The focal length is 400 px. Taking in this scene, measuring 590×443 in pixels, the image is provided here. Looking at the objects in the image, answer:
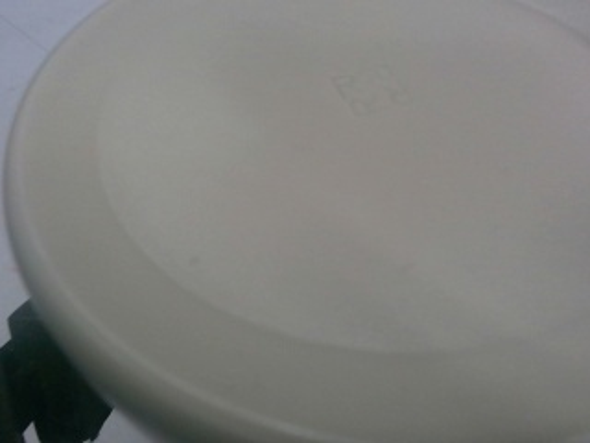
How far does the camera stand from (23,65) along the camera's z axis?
1.027ft

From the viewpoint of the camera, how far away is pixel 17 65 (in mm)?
313

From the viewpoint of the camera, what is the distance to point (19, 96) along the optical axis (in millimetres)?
288

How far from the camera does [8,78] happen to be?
30.2cm
